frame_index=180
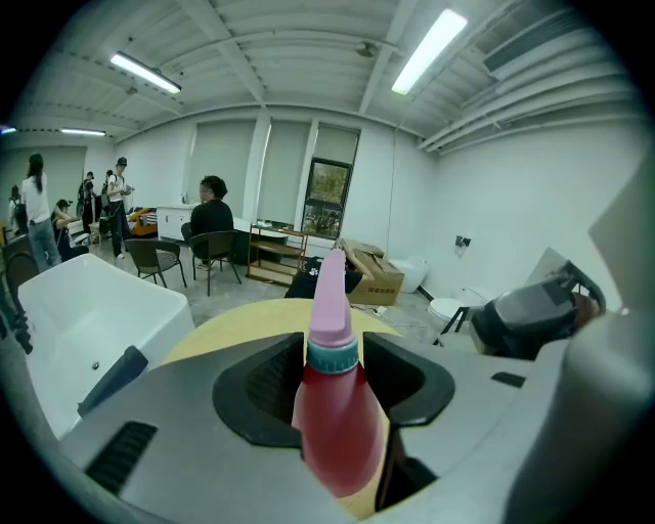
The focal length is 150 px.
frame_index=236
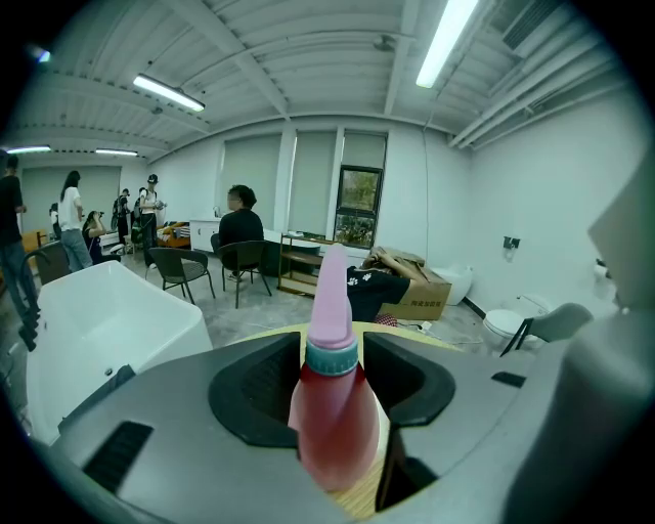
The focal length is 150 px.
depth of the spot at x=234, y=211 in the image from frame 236 Measured from the camera, the spot at x=234, y=211 in the image from frame 236 is 4.1 feet away.
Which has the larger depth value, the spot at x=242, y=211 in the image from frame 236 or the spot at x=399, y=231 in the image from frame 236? Comparing the spot at x=242, y=211 in the image from frame 236 with the spot at x=399, y=231 in the image from frame 236, the object at greater depth is the spot at x=399, y=231 in the image from frame 236.
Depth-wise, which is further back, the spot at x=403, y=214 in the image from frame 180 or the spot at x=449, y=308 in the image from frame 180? Measured from the camera, the farther of the spot at x=403, y=214 in the image from frame 180 and the spot at x=449, y=308 in the image from frame 180 is the spot at x=403, y=214 in the image from frame 180.
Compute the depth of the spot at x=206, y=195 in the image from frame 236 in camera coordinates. The camera is separated from the spot at x=206, y=195 in the image from frame 236 by 8.4 feet.
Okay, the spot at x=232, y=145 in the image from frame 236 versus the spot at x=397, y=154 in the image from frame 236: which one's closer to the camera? Of the spot at x=232, y=145 in the image from frame 236 and the spot at x=397, y=154 in the image from frame 236, the lower depth value goes to the spot at x=397, y=154 in the image from frame 236.
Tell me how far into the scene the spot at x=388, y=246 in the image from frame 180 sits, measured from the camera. The range from the camera to the spot at x=388, y=246 in the image from frame 180 is 8.9 feet.
